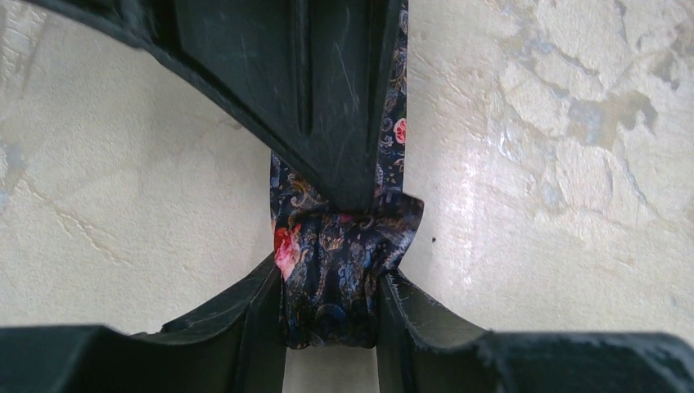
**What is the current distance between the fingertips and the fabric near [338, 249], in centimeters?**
2.7 cm

